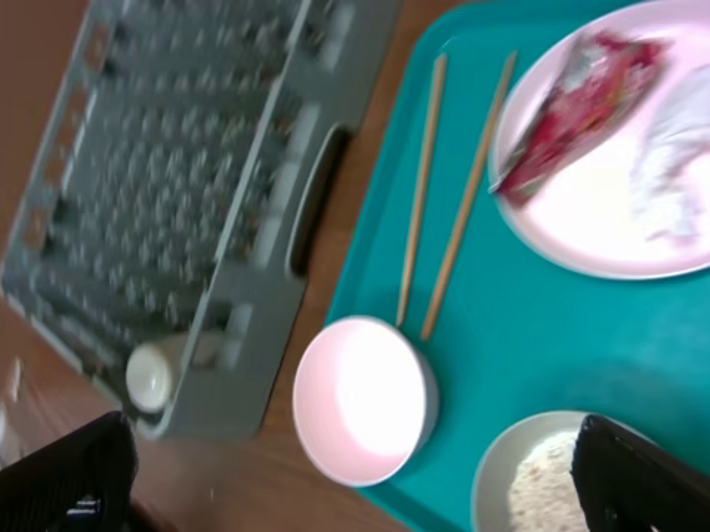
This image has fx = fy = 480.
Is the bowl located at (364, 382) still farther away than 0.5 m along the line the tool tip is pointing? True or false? False
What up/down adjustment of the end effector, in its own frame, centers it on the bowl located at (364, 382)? Down: 0.173 m
